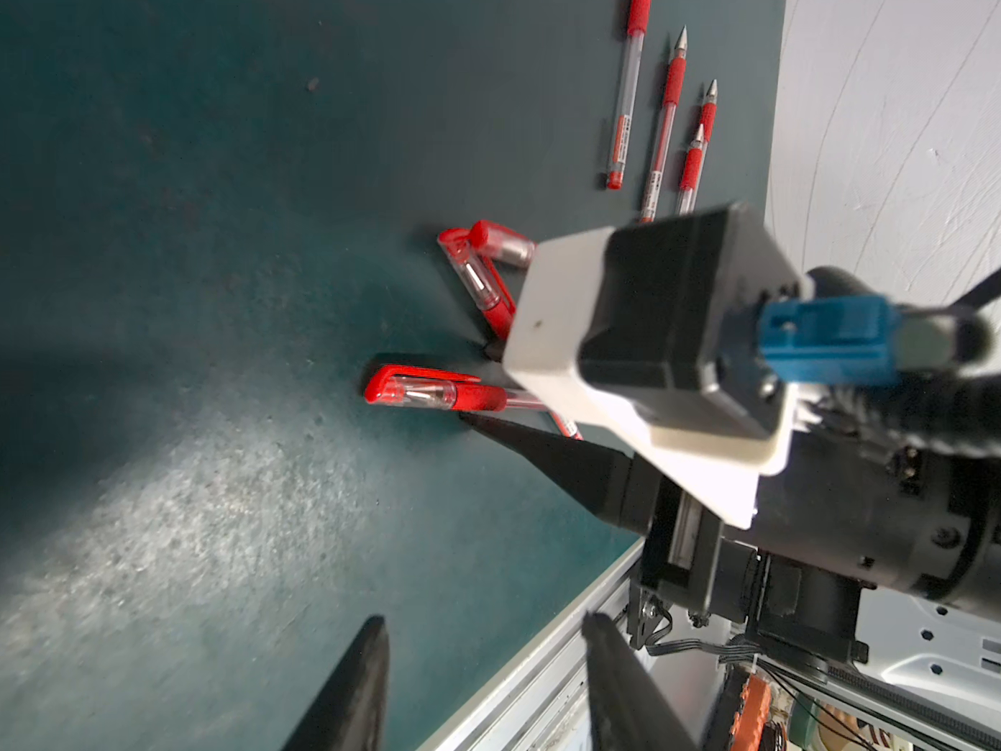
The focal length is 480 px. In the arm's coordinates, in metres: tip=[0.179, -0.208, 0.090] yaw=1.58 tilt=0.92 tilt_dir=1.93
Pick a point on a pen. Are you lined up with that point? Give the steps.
Pen: pixel (639, 12)
Going straight down, the gripper lands at: (274, 519)
Offset right in the image ≈ 0.227 m
Offset up in the image ≈ 0.204 m
Image right, in the arm's axes = (cos(yaw), sin(yaw)) = (cos(1.58), sin(1.58)) = (-0.009, 1.000)
Image up, in the arm's axes = (-sin(yaw), cos(yaw)) = (-1.000, -0.009)
Move = offset right × image right + offset up × image up = 0.227 × (-0.009, 1.000) + 0.204 × (-1.000, -0.009) = (-0.206, 0.225) m
New position = tip + move = (0.179, -0.208) + (-0.206, 0.225) = (-0.027, 0.017) m
Length of the move = √((-0.206)² + 0.225²) = 0.305 m
Lined up (within 0.02 m)? 0.305 ≥ 0.02, so no
